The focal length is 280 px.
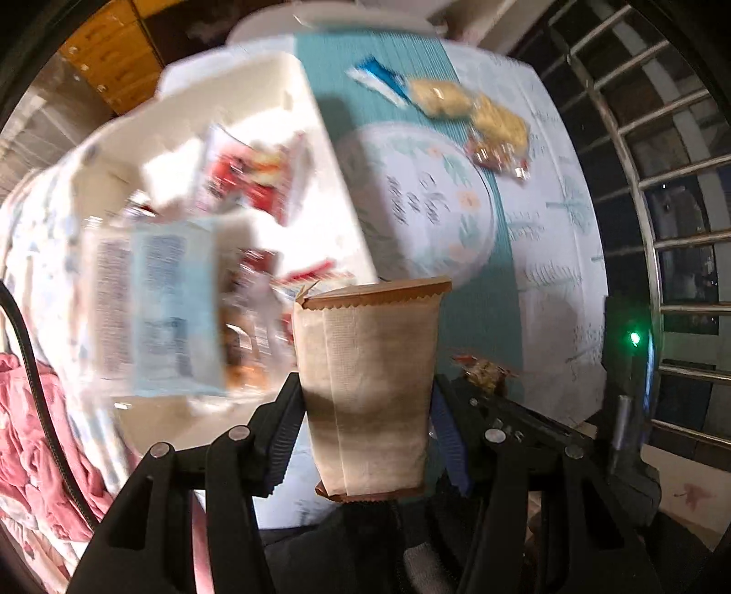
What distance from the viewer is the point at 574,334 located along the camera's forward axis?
35.2 centimetres

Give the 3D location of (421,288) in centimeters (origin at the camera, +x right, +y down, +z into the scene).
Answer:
(2.0, -0.8, 9.8)

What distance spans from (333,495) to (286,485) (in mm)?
204

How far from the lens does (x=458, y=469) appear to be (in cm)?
7.2

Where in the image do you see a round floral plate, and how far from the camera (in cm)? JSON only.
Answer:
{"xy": [430, 206], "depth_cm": 30.6}

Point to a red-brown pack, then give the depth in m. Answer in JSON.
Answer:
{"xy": [498, 156], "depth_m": 0.292}

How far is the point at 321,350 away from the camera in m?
0.102

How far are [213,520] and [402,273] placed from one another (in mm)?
283

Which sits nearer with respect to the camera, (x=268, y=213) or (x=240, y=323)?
(x=240, y=323)

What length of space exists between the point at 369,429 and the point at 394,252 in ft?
0.722

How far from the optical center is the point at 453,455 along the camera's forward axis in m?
0.080

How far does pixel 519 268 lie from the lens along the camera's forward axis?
0.328m

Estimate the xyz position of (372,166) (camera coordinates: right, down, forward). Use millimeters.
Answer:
(10, -165, 293)

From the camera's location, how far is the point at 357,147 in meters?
0.290

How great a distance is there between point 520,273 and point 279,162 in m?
0.316

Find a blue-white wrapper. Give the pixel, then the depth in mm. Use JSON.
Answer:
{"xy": [379, 82], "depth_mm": 275}

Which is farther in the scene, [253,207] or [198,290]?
[253,207]

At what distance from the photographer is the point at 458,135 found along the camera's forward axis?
31.0 cm

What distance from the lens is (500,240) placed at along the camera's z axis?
1.058ft

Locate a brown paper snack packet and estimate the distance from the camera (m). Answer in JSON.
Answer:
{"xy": [368, 379], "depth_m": 0.106}

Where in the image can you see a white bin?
[293,92]

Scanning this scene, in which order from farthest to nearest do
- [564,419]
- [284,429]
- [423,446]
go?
1. [564,419]
2. [423,446]
3. [284,429]
